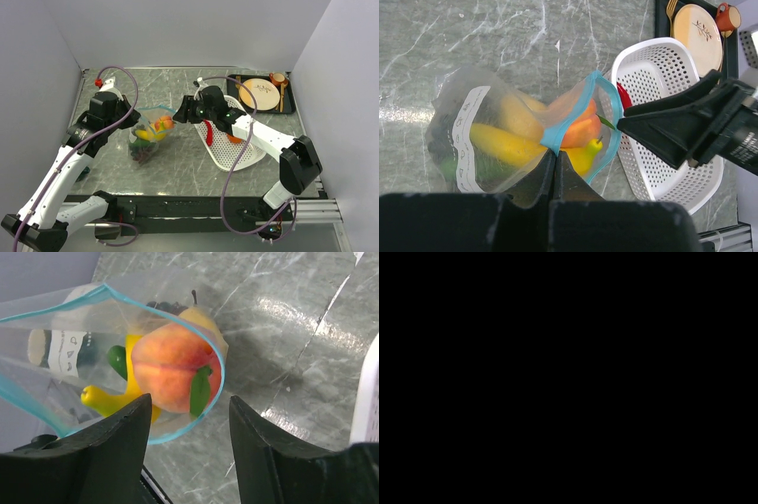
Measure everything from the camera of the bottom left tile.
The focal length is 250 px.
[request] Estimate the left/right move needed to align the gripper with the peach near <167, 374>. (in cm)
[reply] Laterally, the peach near <167, 374> lies away from the gripper tips by 1.7cm to the left.
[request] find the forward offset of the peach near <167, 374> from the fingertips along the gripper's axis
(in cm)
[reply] To be level with the peach near <167, 374>, the gripper must still advance 3.5cm.
